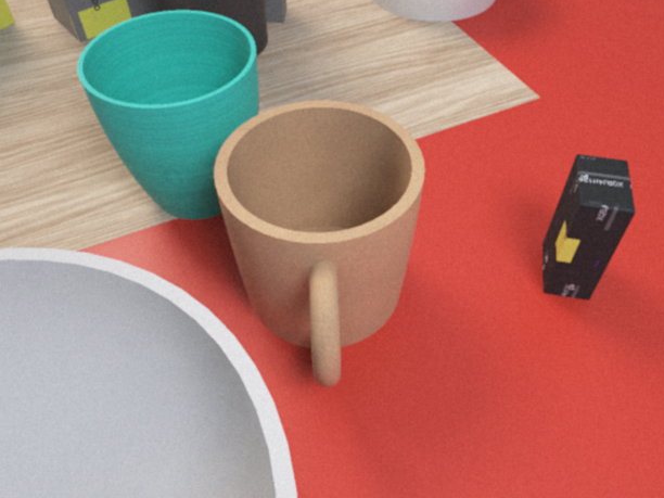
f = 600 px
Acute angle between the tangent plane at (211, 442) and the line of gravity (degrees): 38°
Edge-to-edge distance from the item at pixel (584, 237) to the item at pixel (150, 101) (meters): 0.145 m
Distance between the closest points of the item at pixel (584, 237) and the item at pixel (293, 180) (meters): 0.063 m
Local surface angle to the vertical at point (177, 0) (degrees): 0°
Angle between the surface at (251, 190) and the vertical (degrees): 3°
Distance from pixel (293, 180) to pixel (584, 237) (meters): 0.130 m
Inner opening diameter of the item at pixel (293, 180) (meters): 0.071 m
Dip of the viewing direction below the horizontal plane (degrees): 50°
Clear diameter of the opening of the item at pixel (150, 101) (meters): 0.074 m
